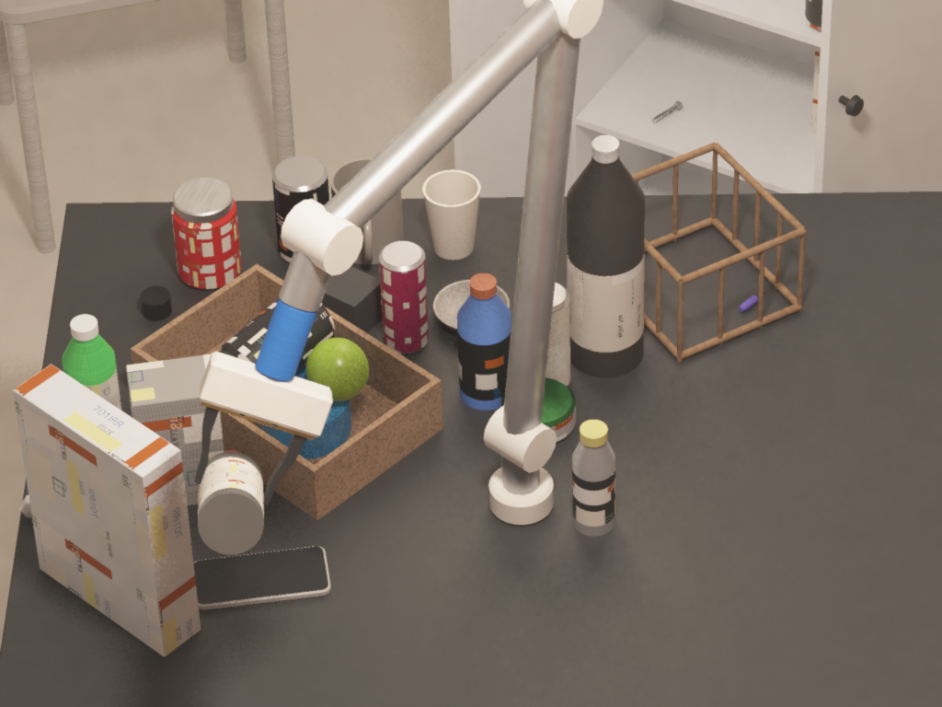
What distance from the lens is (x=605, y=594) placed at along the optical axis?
3839 millimetres

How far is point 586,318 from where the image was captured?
404.3 centimetres

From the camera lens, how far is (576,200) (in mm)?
3952

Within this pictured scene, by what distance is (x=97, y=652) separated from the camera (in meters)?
3.795

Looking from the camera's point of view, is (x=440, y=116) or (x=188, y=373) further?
(x=188, y=373)

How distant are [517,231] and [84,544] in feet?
2.557

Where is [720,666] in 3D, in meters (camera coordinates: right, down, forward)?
(0.265, 0.332, 3.756)

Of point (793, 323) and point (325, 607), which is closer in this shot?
point (325, 607)

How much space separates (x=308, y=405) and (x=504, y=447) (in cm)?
44.0

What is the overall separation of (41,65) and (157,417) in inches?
78.12

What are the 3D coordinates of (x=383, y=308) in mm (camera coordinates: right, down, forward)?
(-102, -52, 4106)

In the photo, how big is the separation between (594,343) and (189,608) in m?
0.596

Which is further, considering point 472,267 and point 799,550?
point 472,267

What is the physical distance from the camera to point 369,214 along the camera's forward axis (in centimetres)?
344.0

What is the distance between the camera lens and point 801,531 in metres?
3.902

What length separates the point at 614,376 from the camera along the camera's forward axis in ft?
13.439

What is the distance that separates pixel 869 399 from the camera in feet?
13.310
